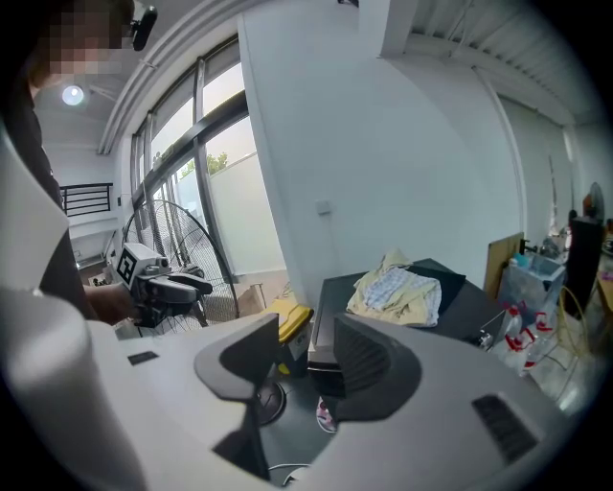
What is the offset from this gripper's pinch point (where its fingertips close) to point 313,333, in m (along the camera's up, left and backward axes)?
(-0.231, -0.034, -0.306)

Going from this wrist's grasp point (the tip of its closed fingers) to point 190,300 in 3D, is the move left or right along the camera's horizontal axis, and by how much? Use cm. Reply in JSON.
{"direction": "left", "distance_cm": 19.2}

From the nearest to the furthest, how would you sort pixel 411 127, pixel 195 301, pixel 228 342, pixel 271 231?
pixel 228 342 < pixel 195 301 < pixel 411 127 < pixel 271 231

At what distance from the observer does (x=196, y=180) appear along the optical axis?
5.042 ft

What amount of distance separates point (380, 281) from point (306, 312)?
2.275 ft

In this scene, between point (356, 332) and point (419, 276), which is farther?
point (419, 276)

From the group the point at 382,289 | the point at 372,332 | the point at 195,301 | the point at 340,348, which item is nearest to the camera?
the point at 372,332

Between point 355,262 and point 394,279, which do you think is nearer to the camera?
point 394,279

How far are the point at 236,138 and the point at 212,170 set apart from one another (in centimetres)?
49.0

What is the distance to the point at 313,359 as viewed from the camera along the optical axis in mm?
316

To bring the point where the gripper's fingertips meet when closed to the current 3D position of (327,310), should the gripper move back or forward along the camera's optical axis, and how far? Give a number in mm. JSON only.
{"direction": "forward", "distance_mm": 406}

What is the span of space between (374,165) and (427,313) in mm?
866

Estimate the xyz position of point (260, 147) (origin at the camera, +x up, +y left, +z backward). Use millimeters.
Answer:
(723, 339, -941)

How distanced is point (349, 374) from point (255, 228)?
5.008 ft

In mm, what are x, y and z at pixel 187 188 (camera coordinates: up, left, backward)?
(768, 1647, -1614)

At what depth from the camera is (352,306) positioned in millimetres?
460

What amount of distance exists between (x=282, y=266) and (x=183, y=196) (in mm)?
1775

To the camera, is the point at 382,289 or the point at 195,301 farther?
the point at 382,289

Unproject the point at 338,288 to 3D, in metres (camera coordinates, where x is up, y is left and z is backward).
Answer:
(-0.210, -0.157, -0.651)

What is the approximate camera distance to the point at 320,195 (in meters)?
0.935

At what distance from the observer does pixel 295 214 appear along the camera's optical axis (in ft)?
3.295

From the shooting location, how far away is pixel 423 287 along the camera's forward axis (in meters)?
0.400

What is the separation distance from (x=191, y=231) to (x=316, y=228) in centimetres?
183.2

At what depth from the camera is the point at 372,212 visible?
87.8cm

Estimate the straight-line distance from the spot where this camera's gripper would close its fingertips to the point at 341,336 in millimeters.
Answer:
40

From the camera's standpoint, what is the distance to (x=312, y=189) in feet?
3.082

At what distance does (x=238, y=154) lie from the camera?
134.6cm
